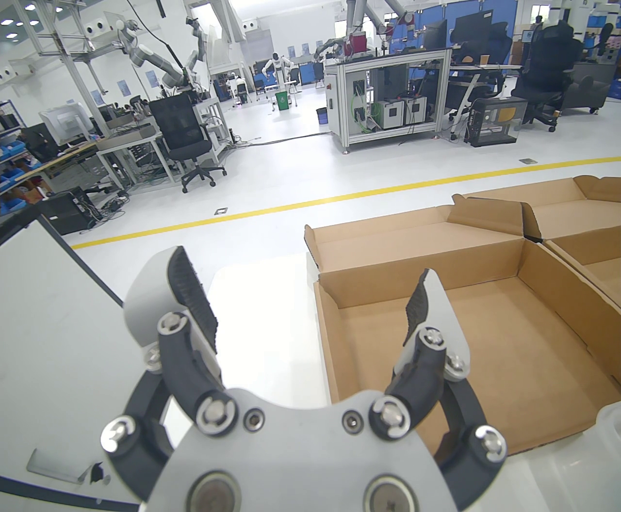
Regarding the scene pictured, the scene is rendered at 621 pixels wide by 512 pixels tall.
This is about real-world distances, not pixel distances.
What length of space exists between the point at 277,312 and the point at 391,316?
180 millimetres

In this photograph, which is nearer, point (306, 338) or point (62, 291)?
point (306, 338)

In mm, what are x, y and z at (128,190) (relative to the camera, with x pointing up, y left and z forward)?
(1002, 2528, 3264)

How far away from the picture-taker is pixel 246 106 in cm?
575.2

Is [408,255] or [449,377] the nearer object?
[449,377]

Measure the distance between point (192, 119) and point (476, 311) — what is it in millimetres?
3349

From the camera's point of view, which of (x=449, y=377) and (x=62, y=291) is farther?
(x=62, y=291)

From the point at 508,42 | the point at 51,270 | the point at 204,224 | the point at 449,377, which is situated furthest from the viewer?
the point at 508,42

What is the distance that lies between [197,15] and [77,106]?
2.207 meters

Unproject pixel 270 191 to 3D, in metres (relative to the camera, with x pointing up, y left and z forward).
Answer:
(0.717, 0.340, 2.442)

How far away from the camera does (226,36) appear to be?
3.948 meters

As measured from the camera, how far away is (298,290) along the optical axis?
0.427m

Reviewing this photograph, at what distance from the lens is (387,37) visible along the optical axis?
2757 millimetres

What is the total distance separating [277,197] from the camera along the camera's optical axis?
2316 millimetres

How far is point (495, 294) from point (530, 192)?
36.4cm

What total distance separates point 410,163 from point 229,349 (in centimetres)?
265.4

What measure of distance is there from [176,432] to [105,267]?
2230mm

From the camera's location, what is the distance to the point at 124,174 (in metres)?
3.345

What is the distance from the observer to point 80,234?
2.466 m

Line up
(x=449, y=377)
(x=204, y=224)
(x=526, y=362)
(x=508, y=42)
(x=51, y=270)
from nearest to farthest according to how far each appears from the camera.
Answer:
(x=449, y=377), (x=526, y=362), (x=51, y=270), (x=204, y=224), (x=508, y=42)

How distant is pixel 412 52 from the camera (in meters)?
2.404

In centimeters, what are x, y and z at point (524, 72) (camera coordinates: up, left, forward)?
(212.5, -251.3, 232.4)

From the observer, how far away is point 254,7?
469.2 cm
